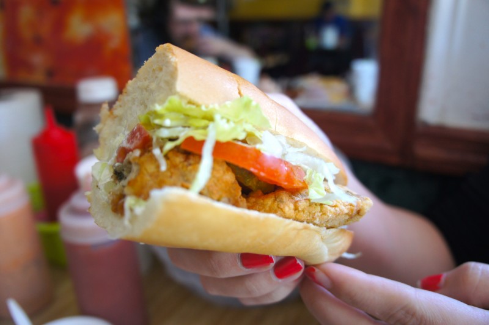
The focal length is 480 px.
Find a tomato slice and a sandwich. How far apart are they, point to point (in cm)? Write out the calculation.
Tomato slice: pixel (254, 163), depth: about 23.4 cm
Sandwich: pixel (217, 166), depth: about 22.8 cm
Difference in the image plane: about 1.8 cm
Depth difference = 23.4 - 22.8 = 0.6 cm
Distance = sqrt(difference in the image plane^2 + depth difference^2) = sqrt(1.8^2 + 0.6^2) = 1.9 cm
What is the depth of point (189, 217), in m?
0.201
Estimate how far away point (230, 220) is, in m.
0.212
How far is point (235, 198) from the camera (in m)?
0.228
